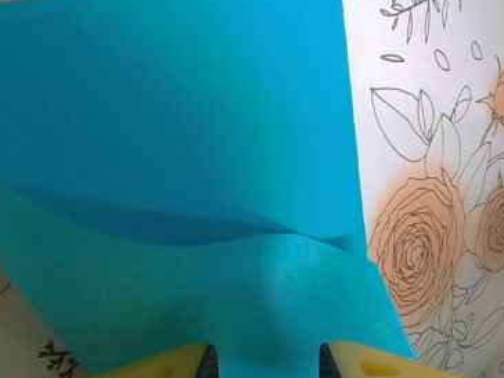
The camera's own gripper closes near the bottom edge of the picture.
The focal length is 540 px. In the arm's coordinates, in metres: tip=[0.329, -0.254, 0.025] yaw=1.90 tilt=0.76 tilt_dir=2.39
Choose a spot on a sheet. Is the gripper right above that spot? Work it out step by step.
Sheet: at (129, 112)
Where the gripper would land: (254, 357)
Error right in the picture ≈ -0.022 m
Error up in the picture ≈ 0.044 m
Picture right, in the arm's axes = (cos(yaw), sin(yaw)) = (cos(1.90), sin(1.90)) = (-0.323, 0.946)
Picture up, in the arm's axes = (-sin(yaw), cos(yaw)) = (-0.946, -0.323)
Move = error right · picture right + error up · picture up = -0.022 · (-0.323, 0.946) + 0.044 · (-0.946, -0.323) = (-0.035, -0.035) m
New position = tip + move = (0.329, -0.254) + (-0.035, -0.035) = (0.294, -0.289) m
Distance to move = √((-0.035)² + (-0.035)²) = 0.049 m
Lined up (within 0.02 m)? 0.049 ≥ 0.02, so no
